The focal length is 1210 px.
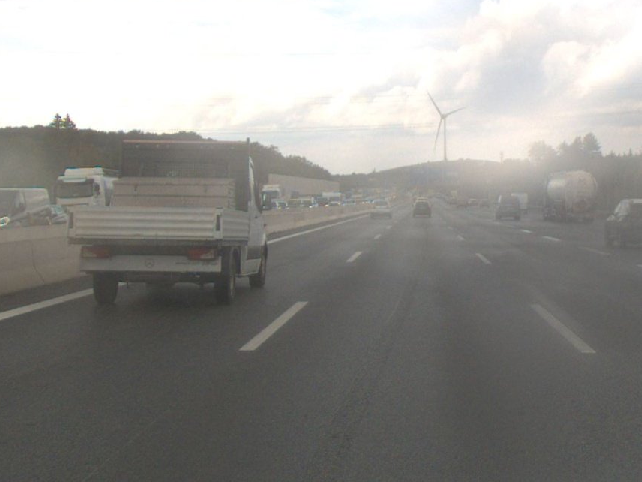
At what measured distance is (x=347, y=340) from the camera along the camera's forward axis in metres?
13.1

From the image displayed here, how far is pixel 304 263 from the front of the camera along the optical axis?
28118 mm

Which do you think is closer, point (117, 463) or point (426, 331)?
point (117, 463)

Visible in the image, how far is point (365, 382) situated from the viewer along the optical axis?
10165mm

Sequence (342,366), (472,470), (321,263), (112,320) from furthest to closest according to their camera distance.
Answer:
(321,263) > (112,320) > (342,366) > (472,470)

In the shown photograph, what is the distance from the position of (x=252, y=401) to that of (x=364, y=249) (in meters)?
27.1

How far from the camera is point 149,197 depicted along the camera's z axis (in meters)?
16.9

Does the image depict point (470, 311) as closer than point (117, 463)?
No

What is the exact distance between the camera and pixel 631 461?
6912 mm

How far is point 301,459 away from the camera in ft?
23.6

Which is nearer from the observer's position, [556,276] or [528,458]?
[528,458]

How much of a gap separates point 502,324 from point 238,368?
4821mm

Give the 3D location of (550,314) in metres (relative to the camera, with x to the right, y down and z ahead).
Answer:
(3.04, 0.94, 15.89)

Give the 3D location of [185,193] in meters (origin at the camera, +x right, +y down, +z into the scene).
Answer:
(-1.84, -0.63, 16.89)

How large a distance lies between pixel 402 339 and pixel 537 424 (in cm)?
498

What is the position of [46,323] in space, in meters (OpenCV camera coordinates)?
(-3.31, 0.95, 15.24)

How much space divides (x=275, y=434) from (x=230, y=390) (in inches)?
67.4

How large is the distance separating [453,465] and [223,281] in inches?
438

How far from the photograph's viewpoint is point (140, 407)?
29.4 ft

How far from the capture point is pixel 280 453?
290 inches

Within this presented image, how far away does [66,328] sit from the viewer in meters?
15.2

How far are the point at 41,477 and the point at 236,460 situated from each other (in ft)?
3.49

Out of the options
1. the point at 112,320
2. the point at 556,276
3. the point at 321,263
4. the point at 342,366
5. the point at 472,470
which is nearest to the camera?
the point at 472,470
